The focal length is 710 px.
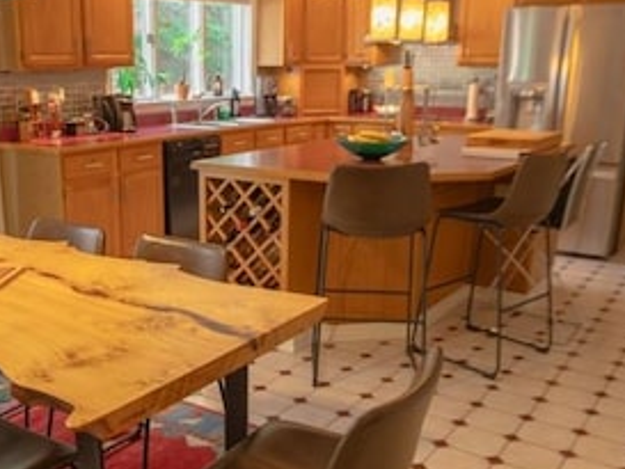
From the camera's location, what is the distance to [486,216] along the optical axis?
11.6ft

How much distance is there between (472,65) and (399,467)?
219 inches

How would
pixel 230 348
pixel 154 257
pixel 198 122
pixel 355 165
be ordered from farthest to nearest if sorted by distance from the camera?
pixel 198 122
pixel 355 165
pixel 154 257
pixel 230 348

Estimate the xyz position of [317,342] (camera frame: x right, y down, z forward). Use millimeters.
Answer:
(9, 494, 3254)

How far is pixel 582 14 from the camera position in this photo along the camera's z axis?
5540 mm

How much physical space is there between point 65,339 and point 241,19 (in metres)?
5.61

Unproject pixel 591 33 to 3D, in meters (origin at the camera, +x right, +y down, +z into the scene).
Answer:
(1.92, -1.41, 5.52)

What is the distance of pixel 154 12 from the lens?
19.3 feet

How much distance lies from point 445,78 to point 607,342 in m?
3.63

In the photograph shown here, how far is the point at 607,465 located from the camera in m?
2.78

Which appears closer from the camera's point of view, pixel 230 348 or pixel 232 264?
pixel 230 348

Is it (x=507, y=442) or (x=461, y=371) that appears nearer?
(x=507, y=442)

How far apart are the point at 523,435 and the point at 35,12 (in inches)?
145

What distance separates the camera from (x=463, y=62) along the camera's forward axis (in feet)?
21.7

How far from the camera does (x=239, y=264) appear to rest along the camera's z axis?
3.81 m

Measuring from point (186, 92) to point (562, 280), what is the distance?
3.31 metres

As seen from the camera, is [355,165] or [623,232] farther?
[623,232]

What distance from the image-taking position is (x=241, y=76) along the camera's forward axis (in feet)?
22.8

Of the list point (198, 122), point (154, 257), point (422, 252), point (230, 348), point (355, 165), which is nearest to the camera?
point (230, 348)

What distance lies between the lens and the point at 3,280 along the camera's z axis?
2129 millimetres

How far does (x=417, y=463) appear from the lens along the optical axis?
2699mm

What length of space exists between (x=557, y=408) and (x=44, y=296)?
225 cm

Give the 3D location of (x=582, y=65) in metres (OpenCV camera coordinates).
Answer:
(1.88, -1.19, 5.55)
